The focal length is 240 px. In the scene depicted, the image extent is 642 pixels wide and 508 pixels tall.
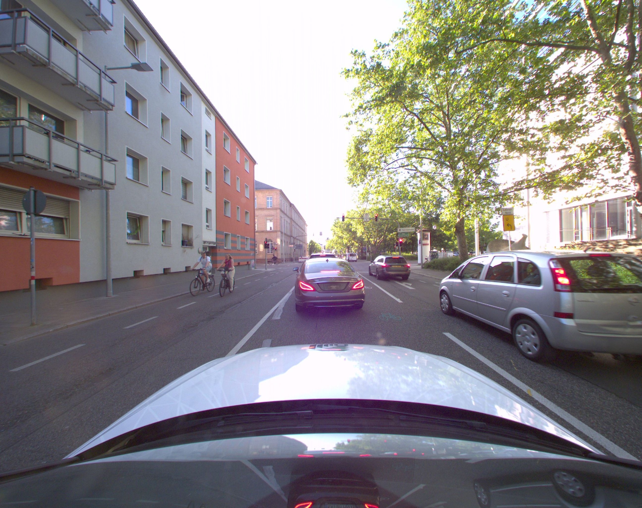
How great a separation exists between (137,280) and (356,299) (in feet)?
34.9

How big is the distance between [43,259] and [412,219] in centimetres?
4798

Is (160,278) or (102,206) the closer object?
(102,206)

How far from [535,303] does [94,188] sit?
12.5 meters

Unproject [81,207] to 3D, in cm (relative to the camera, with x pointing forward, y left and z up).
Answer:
(830, 845, 152)

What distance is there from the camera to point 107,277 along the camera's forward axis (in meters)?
9.08

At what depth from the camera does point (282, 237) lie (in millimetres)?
47308

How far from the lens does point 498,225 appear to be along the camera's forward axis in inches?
1879

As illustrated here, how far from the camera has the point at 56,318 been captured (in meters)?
6.25

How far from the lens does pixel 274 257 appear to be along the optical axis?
4438cm

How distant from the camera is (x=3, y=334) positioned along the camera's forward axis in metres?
5.06

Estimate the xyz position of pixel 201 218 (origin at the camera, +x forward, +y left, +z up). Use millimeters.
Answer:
(16121, 8347, 2280)

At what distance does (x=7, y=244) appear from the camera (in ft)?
20.9

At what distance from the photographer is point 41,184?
281 inches

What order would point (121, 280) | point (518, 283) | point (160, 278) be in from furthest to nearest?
point (160, 278), point (121, 280), point (518, 283)

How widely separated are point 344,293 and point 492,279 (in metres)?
2.97

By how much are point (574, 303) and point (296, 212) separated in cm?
6467

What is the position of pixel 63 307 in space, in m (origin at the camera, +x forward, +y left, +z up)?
(7.36, 8.02, -1.67)

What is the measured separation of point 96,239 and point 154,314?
465 cm

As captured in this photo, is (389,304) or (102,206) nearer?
(389,304)

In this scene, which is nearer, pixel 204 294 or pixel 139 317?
pixel 139 317

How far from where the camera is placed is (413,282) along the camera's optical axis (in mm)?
12899

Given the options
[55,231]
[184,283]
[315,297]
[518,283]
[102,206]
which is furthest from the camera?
[184,283]
